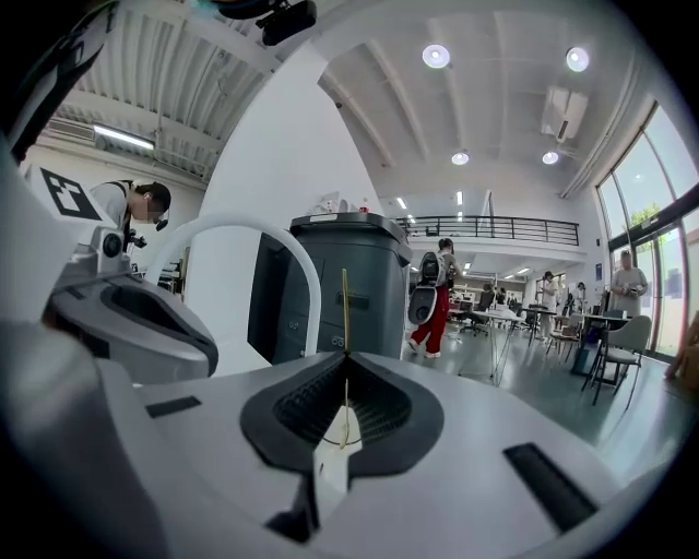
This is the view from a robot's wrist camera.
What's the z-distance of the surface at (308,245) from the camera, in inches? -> roughly 28.0 inches
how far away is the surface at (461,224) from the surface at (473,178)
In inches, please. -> roughly 61.8 inches
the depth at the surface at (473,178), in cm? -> roughly 407.2 centimetres
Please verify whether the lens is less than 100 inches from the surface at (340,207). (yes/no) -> yes
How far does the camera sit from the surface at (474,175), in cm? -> roughly 399.9 centimetres
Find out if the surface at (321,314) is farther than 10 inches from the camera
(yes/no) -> yes
